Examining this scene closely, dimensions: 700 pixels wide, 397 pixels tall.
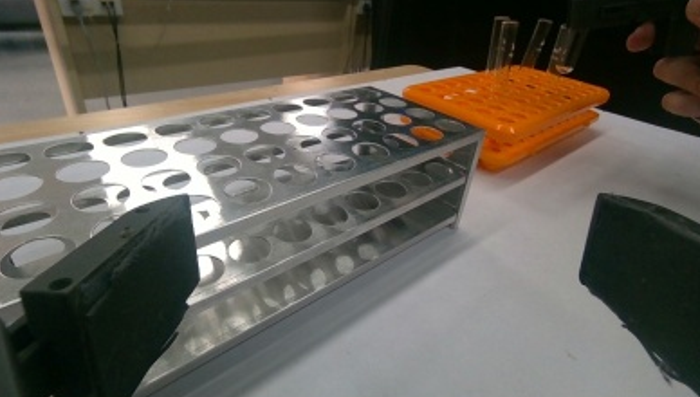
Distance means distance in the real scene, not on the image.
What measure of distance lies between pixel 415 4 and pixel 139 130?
1472 mm

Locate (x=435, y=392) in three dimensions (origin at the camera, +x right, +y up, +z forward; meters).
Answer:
(0.037, -0.084, 0.169)

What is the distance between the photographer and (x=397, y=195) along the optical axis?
0.700 feet

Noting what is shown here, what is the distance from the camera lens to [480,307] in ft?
0.705

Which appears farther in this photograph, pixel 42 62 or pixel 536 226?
pixel 42 62

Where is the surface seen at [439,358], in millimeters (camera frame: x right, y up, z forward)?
(42, -75, 184)

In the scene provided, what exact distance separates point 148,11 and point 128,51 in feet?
0.503

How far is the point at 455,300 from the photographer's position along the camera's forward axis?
21.8cm

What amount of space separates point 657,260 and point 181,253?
0.093 meters

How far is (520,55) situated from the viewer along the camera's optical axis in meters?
1.237

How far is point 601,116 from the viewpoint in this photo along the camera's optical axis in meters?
0.534

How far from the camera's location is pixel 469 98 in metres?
0.387

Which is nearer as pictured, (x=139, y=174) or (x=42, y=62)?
(x=139, y=174)

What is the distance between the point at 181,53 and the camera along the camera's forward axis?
1.474 metres

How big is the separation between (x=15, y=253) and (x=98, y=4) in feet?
4.785

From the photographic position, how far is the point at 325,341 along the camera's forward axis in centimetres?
18.6

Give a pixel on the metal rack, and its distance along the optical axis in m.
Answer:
[235, 192], 0.156 m

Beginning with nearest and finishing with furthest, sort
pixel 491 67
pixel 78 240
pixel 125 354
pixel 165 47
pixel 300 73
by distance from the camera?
1. pixel 125 354
2. pixel 78 240
3. pixel 491 67
4. pixel 165 47
5. pixel 300 73
